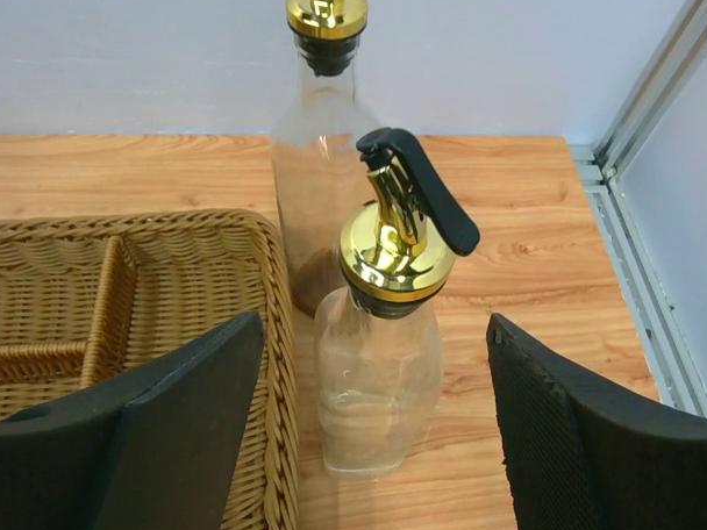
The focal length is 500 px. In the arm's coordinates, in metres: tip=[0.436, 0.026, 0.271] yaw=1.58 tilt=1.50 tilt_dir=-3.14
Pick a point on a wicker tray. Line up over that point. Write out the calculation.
Wicker tray: pixel (45, 302)
Spot straight below the gripper: (349, 496)
Offset right in the picture: about -0.250 m
Offset up in the picture: about 0.132 m
Picture right, in the arm's axes = (cos(yaw), sin(yaw)) = (cos(1.58), sin(1.58)) = (-0.009, 1.000)
Picture up, in the arm's axes = (-sin(yaw), cos(yaw)) = (-1.000, -0.009)
Move = offset right * picture right + offset up * picture up = -0.250 * (-0.009, 1.000) + 0.132 * (-1.000, -0.009) = (-0.130, -0.251) m
Target = tip + move = (0.436, 0.026) + (-0.130, -0.251) = (0.306, -0.225) m
Length of the move = sqrt((-0.130)^2 + (-0.251)^2) = 0.283 m
Lined up already (within 0.02 m)? 0.283 >= 0.02, so no
